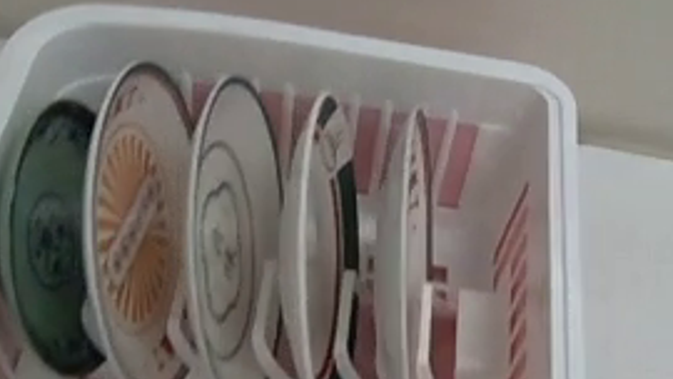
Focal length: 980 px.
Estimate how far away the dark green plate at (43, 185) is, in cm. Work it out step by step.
Actual size ≈ 12.9 cm
Opposite edges: (41, 114), (52, 368)
Apparent size = √((52 − 41)² + (368 − 114)²) = 254 px
Distance from the camera = focal length × actual size ÷ apparent size = 980 × 12.9 ÷ 254 = 49.8 cm
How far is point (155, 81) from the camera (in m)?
0.520
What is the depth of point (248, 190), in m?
0.567
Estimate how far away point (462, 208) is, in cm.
65.7
